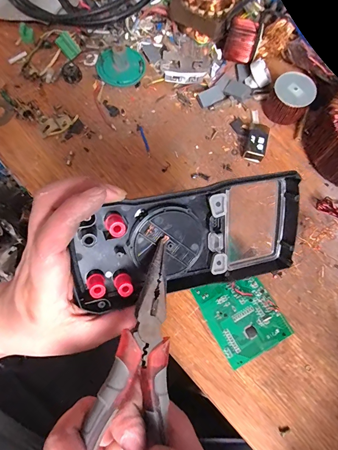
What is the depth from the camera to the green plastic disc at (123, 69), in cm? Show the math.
Opposite edges: (95, 67), (145, 67)
Actual size parallel to the image plane ≈ 7.0 cm
Size in pixels = 145 - 95 = 50 px
Focal length ≈ 300 px
Distance = focal length × actual size / size in pixels = 300 × 7.0 / 50 = 42.0 cm
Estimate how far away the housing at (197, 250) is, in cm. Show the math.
Opposite edges: (71, 264), (299, 212)
Actual size parallel to the image plane ≈ 17.5 cm
Size in pixels = √((299 - 71)² + (264 - 212)²) = 234 px
Distance = focal length × actual size / size in pixels = 300 × 17.5 / 234 = 22.4 cm
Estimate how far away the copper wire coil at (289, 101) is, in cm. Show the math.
Opposite edges: (304, 74), (275, 123)
Actual size parallel to the image plane ≈ 7.4 cm
Size in pixels = √((304 - 275)² + (123 - 74)²) = 57 px
Distance = focal length × actual size / size in pixels = 300 × 7.4 / 57 = 38.9 cm
